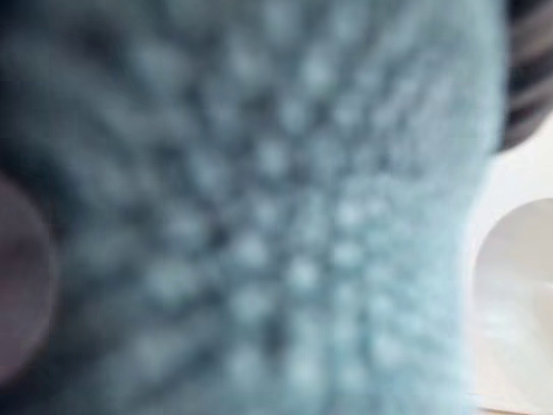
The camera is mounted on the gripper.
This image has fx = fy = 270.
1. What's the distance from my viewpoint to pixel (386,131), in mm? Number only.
72
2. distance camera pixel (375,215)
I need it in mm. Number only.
67
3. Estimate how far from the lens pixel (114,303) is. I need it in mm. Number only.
44
